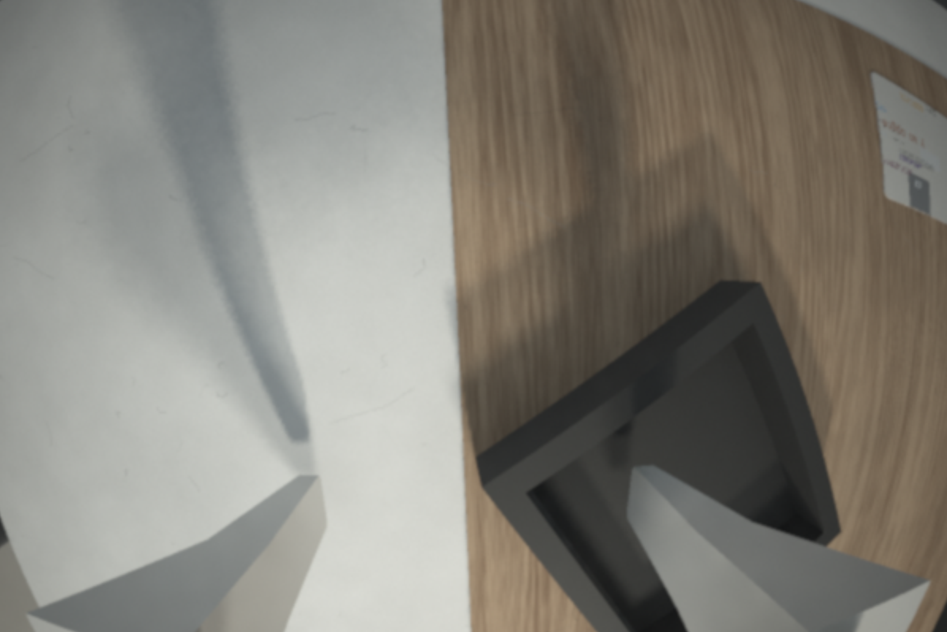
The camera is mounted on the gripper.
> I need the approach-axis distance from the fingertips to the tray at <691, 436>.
Around 11 millimeters.
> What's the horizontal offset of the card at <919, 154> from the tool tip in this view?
Right by 189 millimeters.
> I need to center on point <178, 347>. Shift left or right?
Left.
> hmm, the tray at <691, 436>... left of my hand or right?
Right.
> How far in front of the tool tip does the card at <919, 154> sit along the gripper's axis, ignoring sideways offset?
Around 21 millimeters.
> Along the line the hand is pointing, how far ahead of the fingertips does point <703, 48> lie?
Around 17 millimeters.
